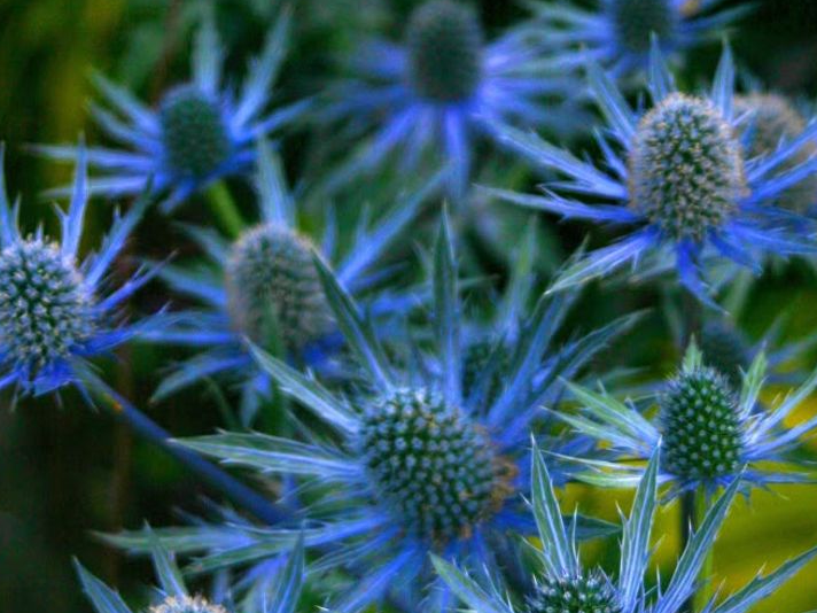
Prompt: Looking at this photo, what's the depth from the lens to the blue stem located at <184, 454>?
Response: 40.4 cm

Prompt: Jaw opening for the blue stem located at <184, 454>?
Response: 0.3 cm

